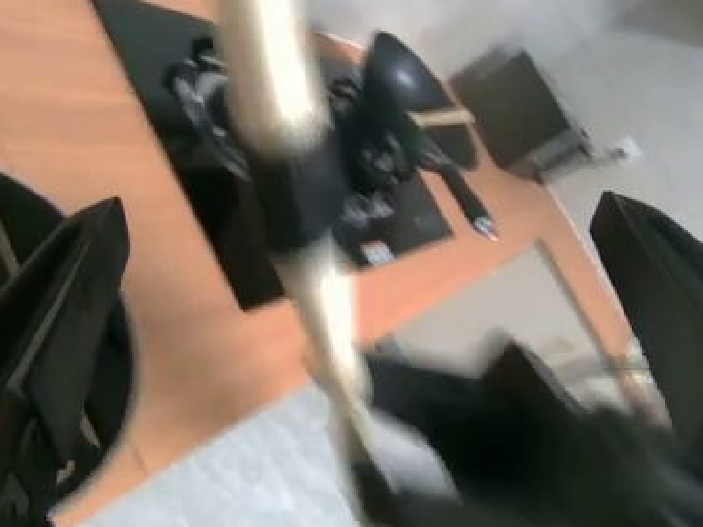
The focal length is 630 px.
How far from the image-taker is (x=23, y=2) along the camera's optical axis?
53.0 cm

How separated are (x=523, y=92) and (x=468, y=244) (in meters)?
0.601

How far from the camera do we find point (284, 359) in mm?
612

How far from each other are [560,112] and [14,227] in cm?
148.7

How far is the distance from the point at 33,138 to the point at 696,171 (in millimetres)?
1649

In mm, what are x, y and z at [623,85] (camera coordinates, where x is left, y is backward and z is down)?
(-722, -1668, -476)

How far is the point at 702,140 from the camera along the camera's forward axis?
162.9 cm

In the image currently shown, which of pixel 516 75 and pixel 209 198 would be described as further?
pixel 516 75

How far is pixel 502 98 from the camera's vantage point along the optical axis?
1.572m

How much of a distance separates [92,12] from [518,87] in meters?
1.182

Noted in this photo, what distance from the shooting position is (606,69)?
1.663 meters

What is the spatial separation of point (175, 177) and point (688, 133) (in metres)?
1.500

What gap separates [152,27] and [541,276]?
1133mm

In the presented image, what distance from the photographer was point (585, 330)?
152.2 cm

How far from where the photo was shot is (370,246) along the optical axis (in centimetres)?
83.8

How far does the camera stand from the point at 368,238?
84.2 cm

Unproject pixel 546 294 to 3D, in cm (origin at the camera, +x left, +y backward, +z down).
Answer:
(-47.2, -153.7, 7.2)

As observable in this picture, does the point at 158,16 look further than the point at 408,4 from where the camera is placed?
No

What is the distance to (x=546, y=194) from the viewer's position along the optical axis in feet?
5.810

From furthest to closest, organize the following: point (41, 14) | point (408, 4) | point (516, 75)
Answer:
point (516, 75) → point (408, 4) → point (41, 14)

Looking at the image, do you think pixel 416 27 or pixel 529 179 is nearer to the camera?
pixel 416 27

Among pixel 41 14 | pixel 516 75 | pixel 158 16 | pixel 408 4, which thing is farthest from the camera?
pixel 516 75

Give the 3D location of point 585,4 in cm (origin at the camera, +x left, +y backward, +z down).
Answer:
(-54.9, -146.6, -61.2)
